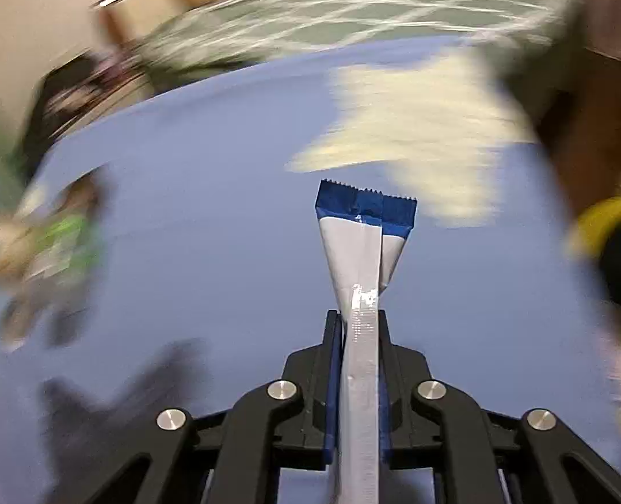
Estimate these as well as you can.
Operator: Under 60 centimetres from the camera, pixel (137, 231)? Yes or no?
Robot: yes
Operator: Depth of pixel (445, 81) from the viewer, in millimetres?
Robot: Around 286 millimetres.
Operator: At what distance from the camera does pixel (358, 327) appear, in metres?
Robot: Its depth is about 0.097 metres.
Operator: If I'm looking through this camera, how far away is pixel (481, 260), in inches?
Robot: 7.0 inches.
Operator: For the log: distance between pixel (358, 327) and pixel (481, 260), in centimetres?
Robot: Best guess: 11.6 centimetres.
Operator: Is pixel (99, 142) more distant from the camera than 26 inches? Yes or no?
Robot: no
